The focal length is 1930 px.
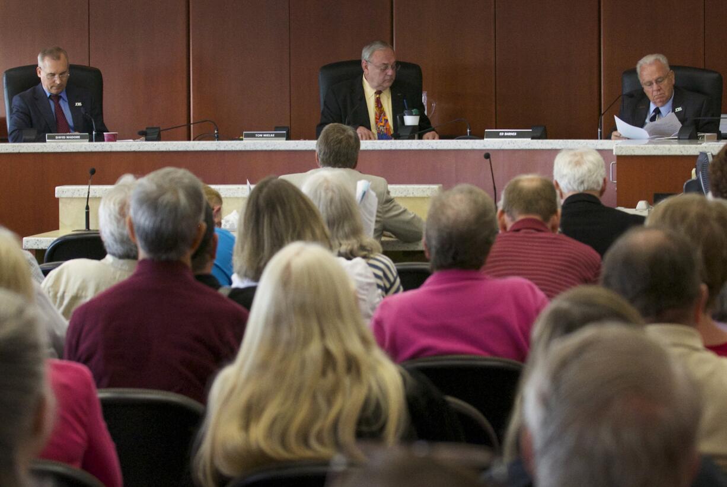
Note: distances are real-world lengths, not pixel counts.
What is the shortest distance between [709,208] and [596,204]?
2.86 m

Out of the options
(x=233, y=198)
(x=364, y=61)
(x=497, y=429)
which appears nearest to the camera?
(x=497, y=429)

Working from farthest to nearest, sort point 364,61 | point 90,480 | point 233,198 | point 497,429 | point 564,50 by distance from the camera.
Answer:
point 564,50
point 364,61
point 233,198
point 497,429
point 90,480

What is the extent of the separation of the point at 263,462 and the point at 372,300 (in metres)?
2.46

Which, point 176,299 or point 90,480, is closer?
point 90,480

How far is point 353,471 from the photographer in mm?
1371

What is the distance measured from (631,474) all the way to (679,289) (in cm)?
182

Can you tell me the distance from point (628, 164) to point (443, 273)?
18.0 ft

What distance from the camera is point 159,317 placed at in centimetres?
411

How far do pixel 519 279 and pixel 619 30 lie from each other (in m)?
11.7

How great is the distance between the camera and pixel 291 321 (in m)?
3.14

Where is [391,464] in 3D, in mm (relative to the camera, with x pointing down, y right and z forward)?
(141, 18, 1231)

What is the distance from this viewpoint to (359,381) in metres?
3.16

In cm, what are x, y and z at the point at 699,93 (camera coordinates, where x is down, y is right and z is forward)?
(-101, 225, 1298)

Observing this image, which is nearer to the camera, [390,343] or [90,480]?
[90,480]

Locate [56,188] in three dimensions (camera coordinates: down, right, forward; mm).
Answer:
(-285, -1608, 10117)

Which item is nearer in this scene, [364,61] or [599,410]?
[599,410]

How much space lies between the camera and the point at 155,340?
407cm

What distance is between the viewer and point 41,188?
11922 millimetres

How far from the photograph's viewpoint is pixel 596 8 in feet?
52.9

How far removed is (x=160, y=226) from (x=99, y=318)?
1.46ft

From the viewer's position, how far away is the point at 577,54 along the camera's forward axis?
53.2ft

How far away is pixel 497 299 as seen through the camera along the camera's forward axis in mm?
4402
